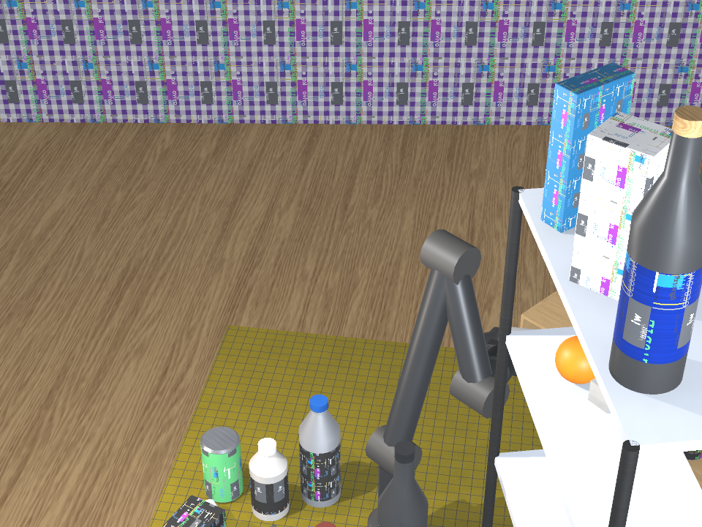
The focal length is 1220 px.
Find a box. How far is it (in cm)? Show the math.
Pixel: (570, 132)
Edge pixels: (573, 226), (596, 68)
Size in pixels = √((596 − 573)² + (226 − 68)²) = 160 px
Real size ≈ 19.5 cm
Distance from the camera = focal length × real size / size in pixels = 1220 × 19.5 / 160 = 148.7 cm
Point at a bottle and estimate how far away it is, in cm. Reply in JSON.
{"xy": [662, 269], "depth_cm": 115.3}
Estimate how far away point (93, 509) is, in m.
3.24
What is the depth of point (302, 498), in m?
2.09
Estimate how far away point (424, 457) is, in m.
2.17
